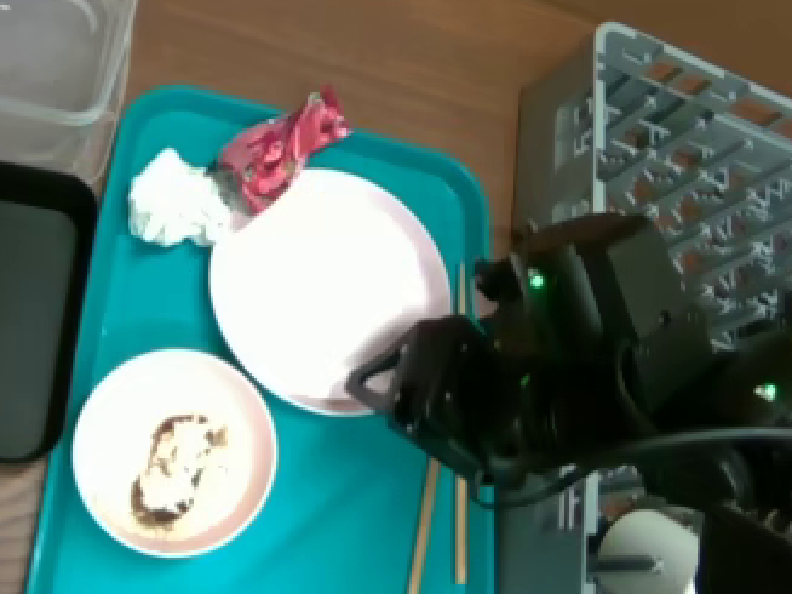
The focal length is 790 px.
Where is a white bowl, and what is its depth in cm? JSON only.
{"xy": [170, 381], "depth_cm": 49.1}
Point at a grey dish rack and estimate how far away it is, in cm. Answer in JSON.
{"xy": [790, 204], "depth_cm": 76.8}
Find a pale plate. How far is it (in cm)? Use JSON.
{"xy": [328, 272], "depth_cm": 59.2}
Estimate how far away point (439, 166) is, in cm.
65.7
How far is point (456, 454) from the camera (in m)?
0.444
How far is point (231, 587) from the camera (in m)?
0.489
